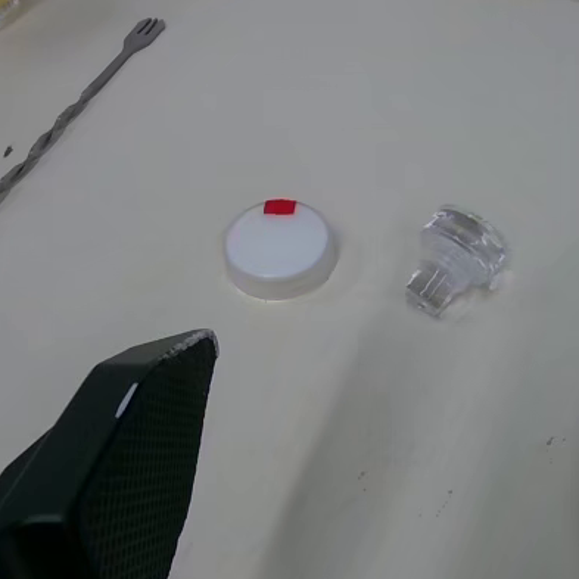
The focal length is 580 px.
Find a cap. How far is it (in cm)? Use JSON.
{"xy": [280, 245], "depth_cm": 20.8}
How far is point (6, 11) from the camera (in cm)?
32.1
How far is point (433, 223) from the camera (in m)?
0.22
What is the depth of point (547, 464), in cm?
16.5
